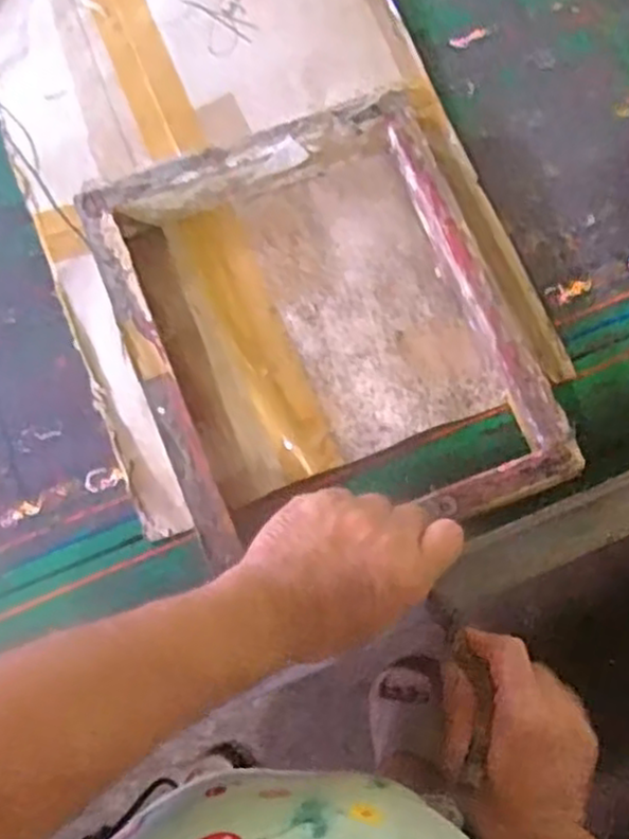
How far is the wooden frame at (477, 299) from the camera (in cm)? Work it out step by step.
Edge pixels: (313, 115), (466, 520)
Real size ≈ 32.0 cm
Apparent size = √((466 - 313)² + (520 - 115)²) = 433 px
Focal length ≈ 770 px
Distance from the camera = focal length · real size / apparent size = 770 · 32.0 / 433 = 56.9 cm
